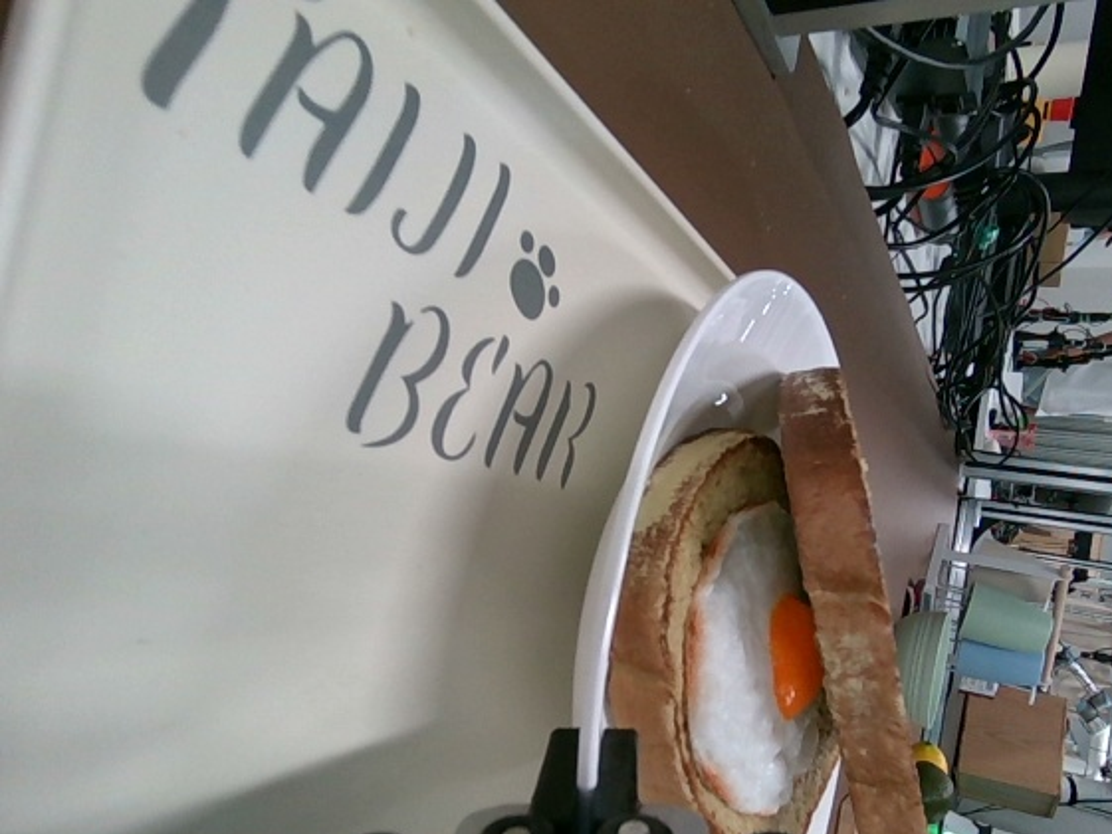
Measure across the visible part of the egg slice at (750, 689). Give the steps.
True size ~ 7.8 cm
Edge pixels: (745, 510), (755, 813)
Size in the image = sqrt((755 - 745)**2 + (813 - 510)**2) = 303 px
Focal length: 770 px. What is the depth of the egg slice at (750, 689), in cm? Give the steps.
Depth = focal length * true size / size in the image = 770 * 7.8 / 303 = 19.8 cm
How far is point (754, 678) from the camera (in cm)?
19.9
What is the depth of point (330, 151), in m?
0.13
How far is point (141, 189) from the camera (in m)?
0.10
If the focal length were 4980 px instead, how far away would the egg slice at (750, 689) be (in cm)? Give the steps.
Depth = focal length * true size / size in the image = 4980 * 7.8 / 303 = 128.2 cm
